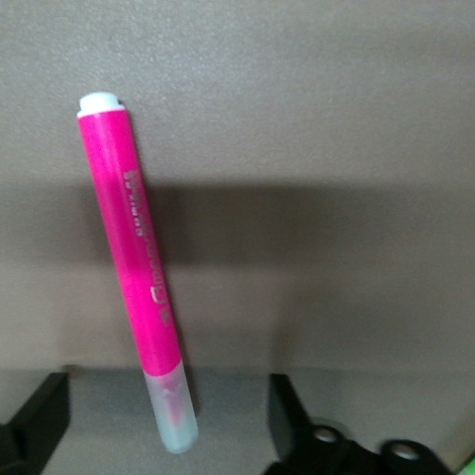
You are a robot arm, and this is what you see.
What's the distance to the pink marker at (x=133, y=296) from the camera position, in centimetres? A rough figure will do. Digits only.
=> 13
